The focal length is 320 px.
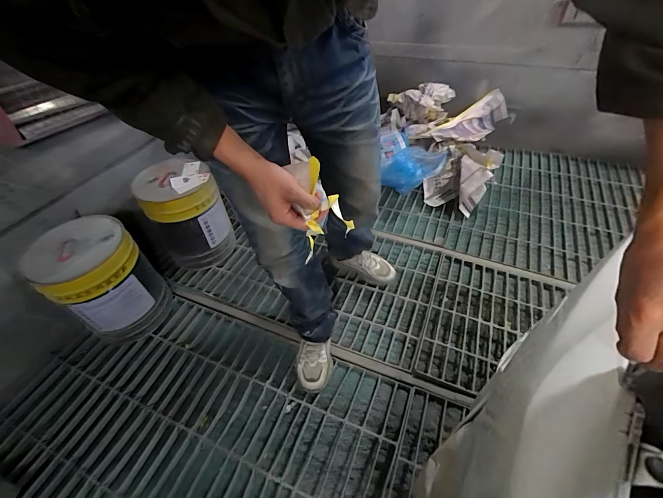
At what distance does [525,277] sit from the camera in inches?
46.28

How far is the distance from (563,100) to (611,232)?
0.755 m

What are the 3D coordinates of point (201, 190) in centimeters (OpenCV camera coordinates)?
(-42.0, -18.9, 102.7)

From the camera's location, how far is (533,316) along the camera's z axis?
106.6 centimetres

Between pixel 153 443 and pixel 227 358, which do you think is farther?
pixel 227 358

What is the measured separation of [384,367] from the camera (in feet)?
3.103

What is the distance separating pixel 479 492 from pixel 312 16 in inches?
25.23

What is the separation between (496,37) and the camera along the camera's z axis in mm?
1427

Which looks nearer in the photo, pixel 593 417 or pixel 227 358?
pixel 593 417

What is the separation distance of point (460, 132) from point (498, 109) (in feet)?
0.778

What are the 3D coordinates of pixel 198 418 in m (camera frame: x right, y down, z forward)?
(-0.370, 0.469, 0.881)

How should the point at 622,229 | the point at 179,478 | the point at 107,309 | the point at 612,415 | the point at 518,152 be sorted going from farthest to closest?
the point at 518,152 > the point at 622,229 > the point at 107,309 > the point at 179,478 > the point at 612,415

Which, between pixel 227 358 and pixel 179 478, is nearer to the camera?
pixel 179 478

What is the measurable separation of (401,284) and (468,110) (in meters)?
1.014

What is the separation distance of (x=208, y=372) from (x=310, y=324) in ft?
1.199

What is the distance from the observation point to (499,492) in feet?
1.467

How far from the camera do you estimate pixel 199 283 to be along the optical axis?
116.3 cm

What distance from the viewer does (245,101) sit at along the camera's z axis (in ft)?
1.630

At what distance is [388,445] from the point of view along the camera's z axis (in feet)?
2.693

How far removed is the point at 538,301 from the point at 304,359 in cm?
82.9

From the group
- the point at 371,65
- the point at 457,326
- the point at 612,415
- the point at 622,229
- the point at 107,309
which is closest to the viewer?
the point at 612,415

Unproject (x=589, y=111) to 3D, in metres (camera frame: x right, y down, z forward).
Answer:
(1.308, -0.693, 1.605)

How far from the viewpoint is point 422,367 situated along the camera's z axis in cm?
93.8
